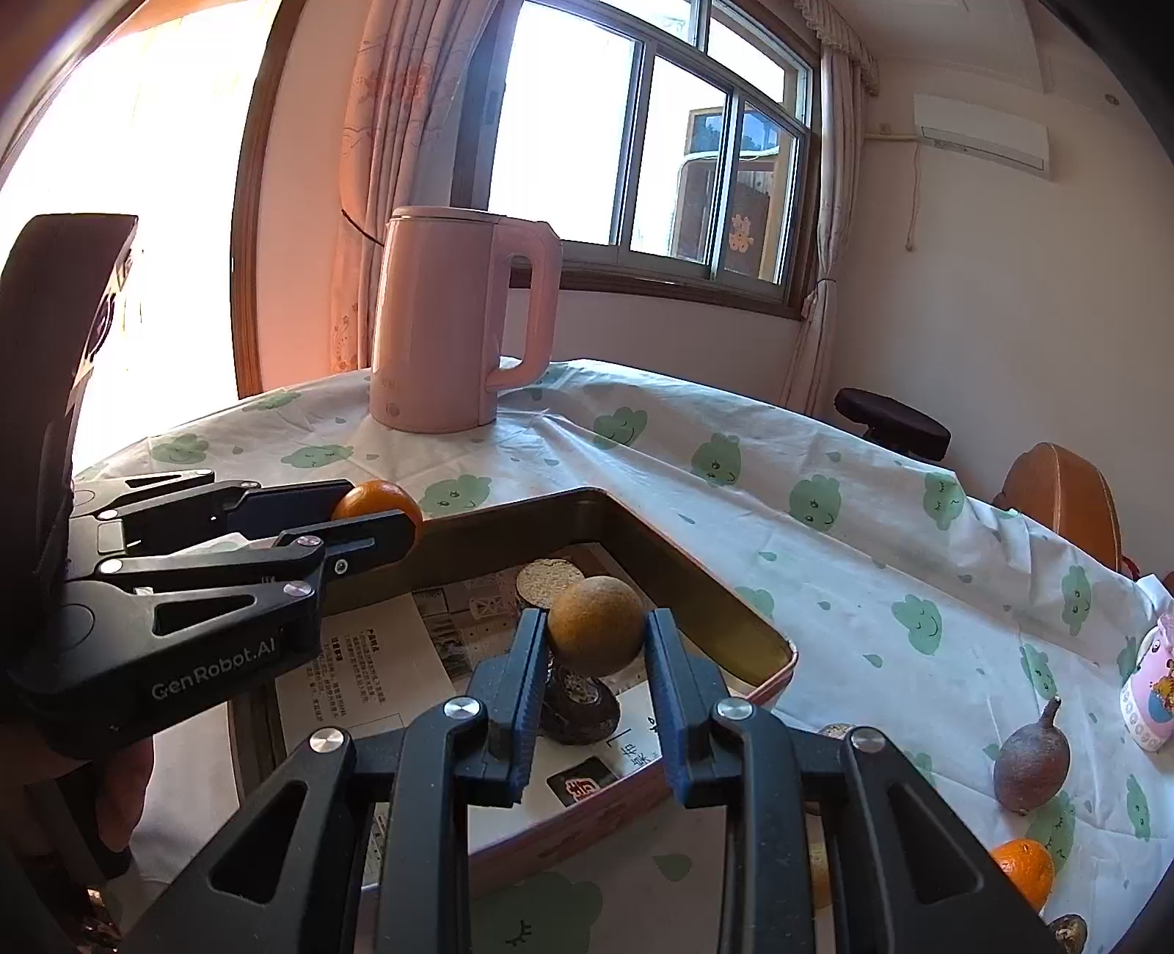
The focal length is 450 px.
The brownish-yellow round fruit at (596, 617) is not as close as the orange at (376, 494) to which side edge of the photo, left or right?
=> left
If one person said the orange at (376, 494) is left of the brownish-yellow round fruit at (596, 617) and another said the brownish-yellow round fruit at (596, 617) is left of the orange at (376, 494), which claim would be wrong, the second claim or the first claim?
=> the second claim
